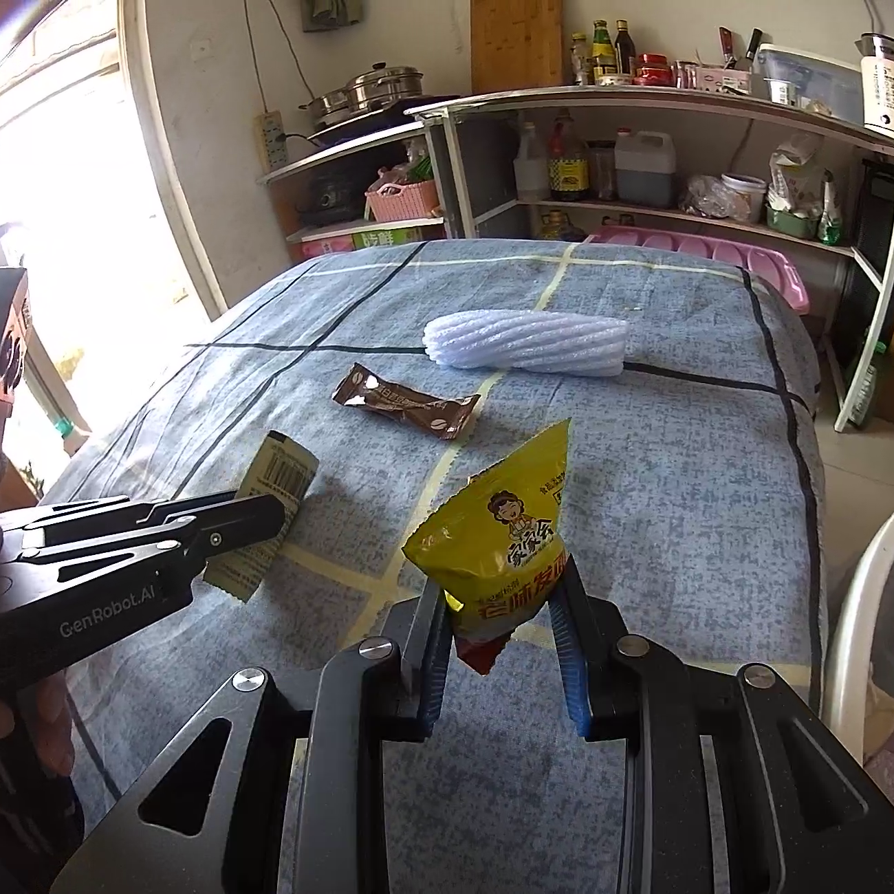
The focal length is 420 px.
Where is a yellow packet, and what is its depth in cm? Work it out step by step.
Position in the image: (492, 544)
Edge pixels: (477, 475), (551, 586)
Size in pixels = √((551 − 477)² + (586 − 475)²) = 133 px
Physical size ≈ 3.1 cm
Depth = focal length × physical size / size in pixels = 420 × 3.1 / 133 = 9.8 cm
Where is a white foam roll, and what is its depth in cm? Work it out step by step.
Position in the image: (503, 340)
Edge pixels: (523, 368), (526, 310)
Size in pixels = √((526 − 523)² + (368 − 310)²) = 58 px
Physical size ≈ 3.1 cm
Depth = focal length × physical size / size in pixels = 420 × 3.1 / 58 = 22.4 cm
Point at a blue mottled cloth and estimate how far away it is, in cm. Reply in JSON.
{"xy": [694, 473], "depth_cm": 16.2}
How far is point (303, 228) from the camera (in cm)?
119.1
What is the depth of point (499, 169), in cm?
97.7
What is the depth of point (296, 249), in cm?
121.6
